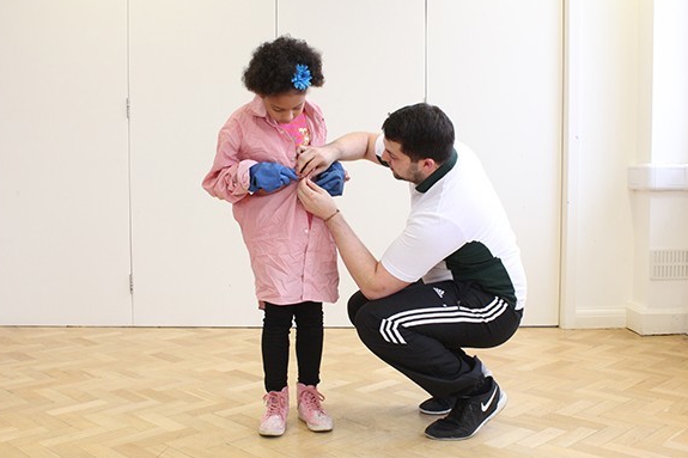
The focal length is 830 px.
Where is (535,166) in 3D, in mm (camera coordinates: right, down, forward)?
(911, -296, 3937)

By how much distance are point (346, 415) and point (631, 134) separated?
7.10 ft

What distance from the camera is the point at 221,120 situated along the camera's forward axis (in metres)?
3.93

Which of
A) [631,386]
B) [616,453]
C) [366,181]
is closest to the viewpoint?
[616,453]

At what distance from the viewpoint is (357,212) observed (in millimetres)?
3970

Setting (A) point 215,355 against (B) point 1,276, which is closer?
(A) point 215,355

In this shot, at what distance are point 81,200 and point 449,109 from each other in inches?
71.2

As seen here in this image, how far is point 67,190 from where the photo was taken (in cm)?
400

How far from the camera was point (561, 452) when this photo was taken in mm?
2130

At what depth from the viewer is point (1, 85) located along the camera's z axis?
3.98m

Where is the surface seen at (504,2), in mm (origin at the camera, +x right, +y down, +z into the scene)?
(751, -1059, 3875)

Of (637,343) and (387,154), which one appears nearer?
(387,154)

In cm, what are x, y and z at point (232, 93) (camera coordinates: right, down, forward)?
(-53, -64, 393)

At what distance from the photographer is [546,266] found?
3.95 m

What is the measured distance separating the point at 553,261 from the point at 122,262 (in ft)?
6.79

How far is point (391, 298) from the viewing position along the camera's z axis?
2267mm

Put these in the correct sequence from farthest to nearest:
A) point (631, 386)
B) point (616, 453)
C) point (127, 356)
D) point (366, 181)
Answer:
point (366, 181) > point (127, 356) > point (631, 386) > point (616, 453)

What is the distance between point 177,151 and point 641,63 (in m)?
2.20

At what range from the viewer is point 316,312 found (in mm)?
2367

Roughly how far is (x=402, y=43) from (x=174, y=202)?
1323mm

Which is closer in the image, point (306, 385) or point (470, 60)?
point (306, 385)

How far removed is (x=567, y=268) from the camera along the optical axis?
390 cm

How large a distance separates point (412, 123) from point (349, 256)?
40 cm
